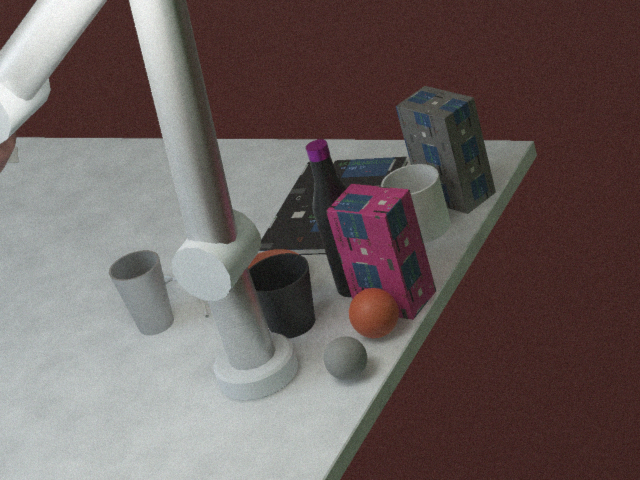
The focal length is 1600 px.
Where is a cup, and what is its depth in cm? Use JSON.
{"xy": [143, 290], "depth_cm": 223.1}
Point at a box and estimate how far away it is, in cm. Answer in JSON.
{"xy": [448, 144], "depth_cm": 227.8}
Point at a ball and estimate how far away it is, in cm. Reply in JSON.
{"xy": [373, 313], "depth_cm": 209.1}
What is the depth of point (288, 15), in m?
5.517
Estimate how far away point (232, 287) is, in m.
2.011
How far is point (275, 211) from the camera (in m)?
2.487
